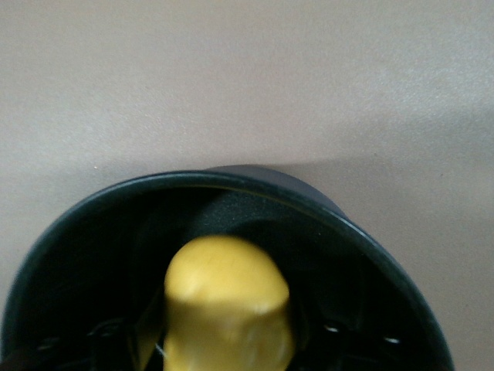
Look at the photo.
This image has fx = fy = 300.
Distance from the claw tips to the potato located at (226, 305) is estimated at 4.2cm.
